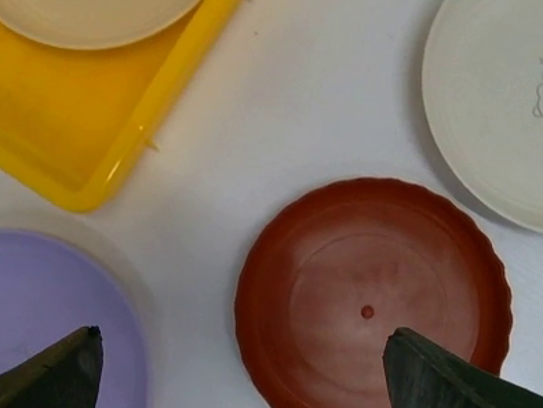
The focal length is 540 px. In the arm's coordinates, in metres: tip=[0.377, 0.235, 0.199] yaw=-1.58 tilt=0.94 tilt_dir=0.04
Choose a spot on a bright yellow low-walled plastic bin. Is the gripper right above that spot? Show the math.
Bright yellow low-walled plastic bin: at (64, 119)
Where the gripper would land: (266, 319)
Offset right in the picture ≈ -0.139 m
Offset up in the picture ≈ 0.138 m
Picture right, in the arm's axes = (cos(yaw), sin(yaw)) = (cos(-1.58), sin(-1.58)) = (-0.009, -1.000)
Picture up, in the arm's axes = (-sin(yaw), cos(yaw)) = (1.000, -0.009)
Move = offset right × picture right + offset up × picture up = -0.139 × (-0.009, -1.000) + 0.138 × (1.000, -0.009) = (0.139, 0.138) m
Goal = tip + move = (0.377, 0.235) + (0.139, 0.138) = (0.516, 0.373) m
Distance to move = √(0.139² + 0.138²) = 0.196 m
Lined up (within 0.02 m)? 0.196 ≥ 0.02, so no
